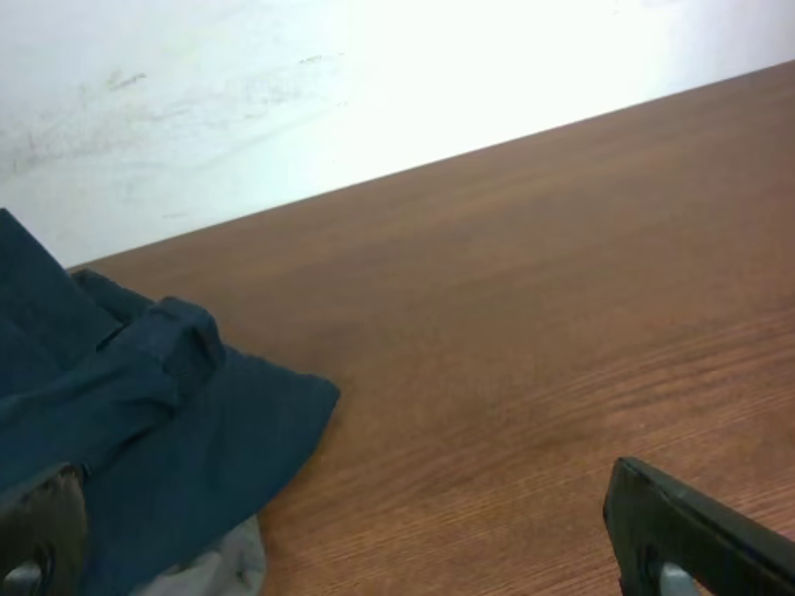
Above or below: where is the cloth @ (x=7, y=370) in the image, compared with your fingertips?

above

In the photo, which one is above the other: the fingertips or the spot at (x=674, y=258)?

the spot at (x=674, y=258)

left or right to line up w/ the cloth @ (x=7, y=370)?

left

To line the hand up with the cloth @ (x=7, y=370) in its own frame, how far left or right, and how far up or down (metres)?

0.178 left; 0.083 down

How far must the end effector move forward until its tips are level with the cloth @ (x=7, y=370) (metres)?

0.162

